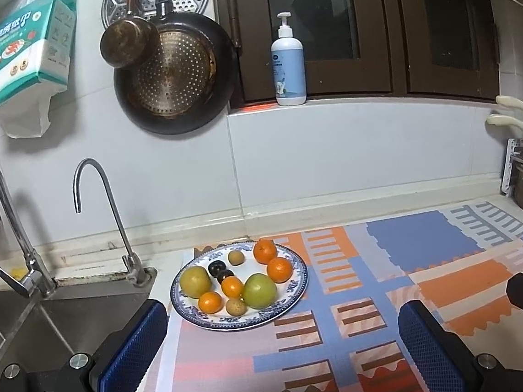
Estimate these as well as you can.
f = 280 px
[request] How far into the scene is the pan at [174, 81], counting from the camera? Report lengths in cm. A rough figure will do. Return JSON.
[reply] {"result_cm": 40}
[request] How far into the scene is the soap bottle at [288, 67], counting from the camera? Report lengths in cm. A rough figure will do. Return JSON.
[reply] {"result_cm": 46}
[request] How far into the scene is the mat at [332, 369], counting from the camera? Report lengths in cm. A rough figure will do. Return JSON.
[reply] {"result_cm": 28}
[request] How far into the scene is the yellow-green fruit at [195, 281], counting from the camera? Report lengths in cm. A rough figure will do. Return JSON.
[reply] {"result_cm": 40}
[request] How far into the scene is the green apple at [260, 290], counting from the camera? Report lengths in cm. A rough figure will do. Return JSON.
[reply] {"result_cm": 37}
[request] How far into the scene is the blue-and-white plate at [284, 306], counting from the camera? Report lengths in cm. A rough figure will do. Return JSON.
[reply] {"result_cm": 37}
